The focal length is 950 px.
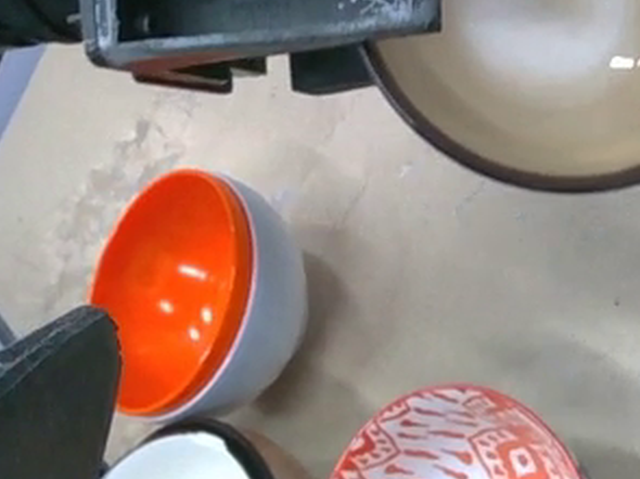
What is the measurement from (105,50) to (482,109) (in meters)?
0.093

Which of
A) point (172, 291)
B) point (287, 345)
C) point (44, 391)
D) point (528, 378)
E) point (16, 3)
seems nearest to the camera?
point (44, 391)

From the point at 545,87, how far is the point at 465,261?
171 mm

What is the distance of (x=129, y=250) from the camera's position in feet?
1.533

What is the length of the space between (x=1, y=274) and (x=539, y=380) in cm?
45.6

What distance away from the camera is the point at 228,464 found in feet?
1.202

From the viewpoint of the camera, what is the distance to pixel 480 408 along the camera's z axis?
1.057 feet

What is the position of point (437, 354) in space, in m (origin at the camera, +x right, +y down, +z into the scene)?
(0.051, 0.049, 0.400)

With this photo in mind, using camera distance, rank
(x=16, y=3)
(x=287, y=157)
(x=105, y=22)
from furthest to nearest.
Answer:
(x=287, y=157), (x=16, y=3), (x=105, y=22)

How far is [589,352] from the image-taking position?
0.350m

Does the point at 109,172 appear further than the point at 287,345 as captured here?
Yes

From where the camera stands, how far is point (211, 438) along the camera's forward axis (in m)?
0.376

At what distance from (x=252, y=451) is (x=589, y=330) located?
136 millimetres

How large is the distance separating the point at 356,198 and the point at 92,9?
243 millimetres

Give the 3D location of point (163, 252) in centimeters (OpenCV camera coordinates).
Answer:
(-7.4, 0.6, 46.5)

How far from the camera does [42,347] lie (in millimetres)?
125

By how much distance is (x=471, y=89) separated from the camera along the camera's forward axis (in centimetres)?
23.6

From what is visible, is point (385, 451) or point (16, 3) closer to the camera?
point (16, 3)

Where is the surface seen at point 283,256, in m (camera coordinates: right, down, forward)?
(-0.015, 0.008, 0.416)

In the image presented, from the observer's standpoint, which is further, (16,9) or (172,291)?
(172,291)

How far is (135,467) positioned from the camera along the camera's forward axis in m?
0.405

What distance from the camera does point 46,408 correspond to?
0.404 feet

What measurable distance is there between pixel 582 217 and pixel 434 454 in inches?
4.31
